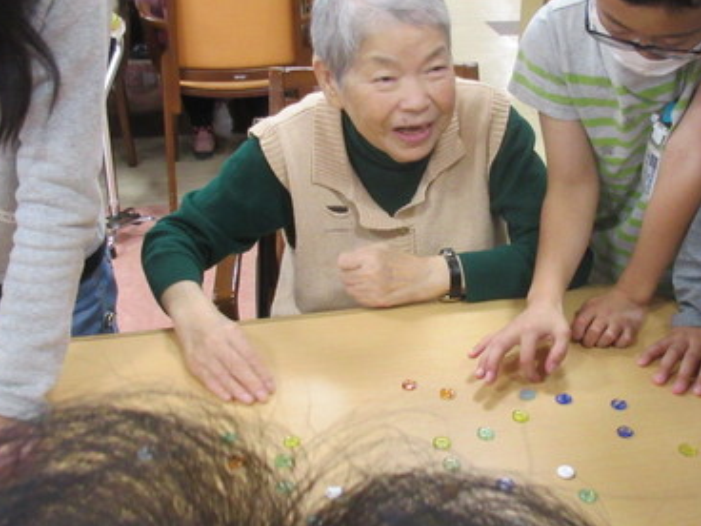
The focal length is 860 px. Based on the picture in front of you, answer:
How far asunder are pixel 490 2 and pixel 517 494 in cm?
659

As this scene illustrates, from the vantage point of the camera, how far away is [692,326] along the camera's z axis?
3.84ft

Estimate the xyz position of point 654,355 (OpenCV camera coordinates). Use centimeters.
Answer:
(42, 13, 117)

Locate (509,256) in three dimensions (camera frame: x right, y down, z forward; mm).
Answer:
(256, -11, 1370)

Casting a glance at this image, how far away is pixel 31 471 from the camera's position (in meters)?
0.43

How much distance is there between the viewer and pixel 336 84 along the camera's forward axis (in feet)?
4.51

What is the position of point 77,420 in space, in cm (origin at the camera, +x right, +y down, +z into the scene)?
(-14, 8, 48)

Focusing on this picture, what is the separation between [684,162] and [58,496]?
1.06 meters

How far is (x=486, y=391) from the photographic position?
1.11 meters

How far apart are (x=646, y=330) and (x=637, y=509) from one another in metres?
0.38

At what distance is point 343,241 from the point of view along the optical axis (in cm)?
147

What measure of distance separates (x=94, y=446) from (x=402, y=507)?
0.16 meters

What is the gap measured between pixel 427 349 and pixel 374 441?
23 centimetres

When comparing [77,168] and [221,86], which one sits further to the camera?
[221,86]

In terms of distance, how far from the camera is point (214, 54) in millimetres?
3391

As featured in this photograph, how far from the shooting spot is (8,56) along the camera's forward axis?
1008 millimetres

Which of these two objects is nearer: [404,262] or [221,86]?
[404,262]

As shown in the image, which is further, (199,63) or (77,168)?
(199,63)

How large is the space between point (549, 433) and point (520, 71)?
0.60 m

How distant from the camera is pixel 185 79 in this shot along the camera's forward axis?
3.51 m

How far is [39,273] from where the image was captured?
40.1 inches

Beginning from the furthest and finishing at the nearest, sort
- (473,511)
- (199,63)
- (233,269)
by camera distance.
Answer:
(199,63)
(233,269)
(473,511)

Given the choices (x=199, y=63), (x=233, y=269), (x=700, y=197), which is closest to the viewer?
(x=700, y=197)
